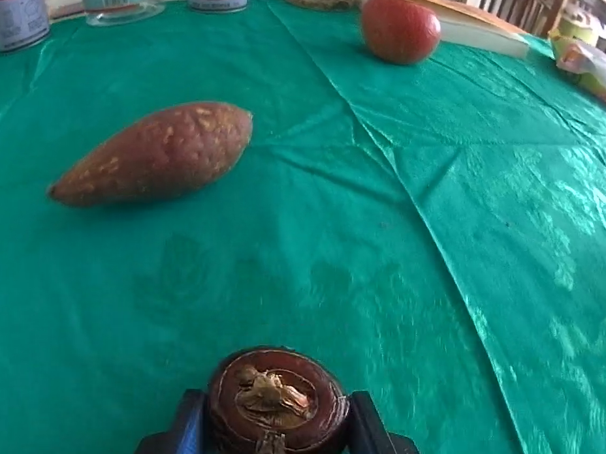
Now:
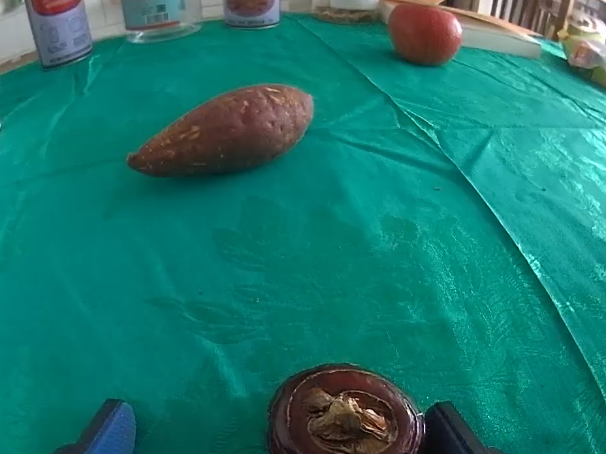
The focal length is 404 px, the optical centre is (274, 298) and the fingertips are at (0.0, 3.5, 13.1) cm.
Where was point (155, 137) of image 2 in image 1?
[75, 166]
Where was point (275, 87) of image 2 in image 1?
[208, 107]
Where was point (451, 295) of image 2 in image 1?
[377, 362]
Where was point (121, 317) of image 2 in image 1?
[36, 372]
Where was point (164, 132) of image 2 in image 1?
[84, 161]
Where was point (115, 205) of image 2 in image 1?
[39, 236]
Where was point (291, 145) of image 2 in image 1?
[223, 172]
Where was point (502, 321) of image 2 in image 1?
[430, 394]
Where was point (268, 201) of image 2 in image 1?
[192, 241]
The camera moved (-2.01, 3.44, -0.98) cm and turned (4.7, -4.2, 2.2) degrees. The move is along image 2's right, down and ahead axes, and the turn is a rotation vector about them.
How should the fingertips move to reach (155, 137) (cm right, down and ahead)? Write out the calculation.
In image 1: (75, 166)
Lens distortion: significant, but it mostly cancels in the depth
Without the rotation = (75, 166) rotated by (-4.7, 4.2, -2.2) degrees = (110, 212)
Parallax in y = 212 − 137 = 75 px
Pixels from centre = 212 − 298 = -86 px
Depth = (focal length × move down − pixels from centre × move ahead) / parallax = (404 × 3.44 − (-86) × (-0.98)) / 75 = (1389.76 − 84.28) / 75 = 1305.48 / 75 = 17.4 cm
Right of the camera ≈ -5.6 cm
Down from the camera ≈ -7.6 cm
Offset = (right, down, depth) − fingertips = (-5.6, -7.6, 17.4) − (0.0, 3.5, 13.1) = (-5.6, -11.1, 4.3) cm
Between the fingers? no
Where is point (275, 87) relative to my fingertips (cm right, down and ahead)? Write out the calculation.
In image 1: (208, 107)
Lens distortion: too large to triangulate
Depth by eye ≈ 17.6 cm
Right of the camera ≈ 0.0 cm
Down from the camera ≈ -10.2 cm
Offset = (right, down, depth) − fingertips = (0.0, -10.2, 17.6) − (0.0, 3.5, 13.1) = (0.0, -13.7, 4.5) cm
Between the fingers? no
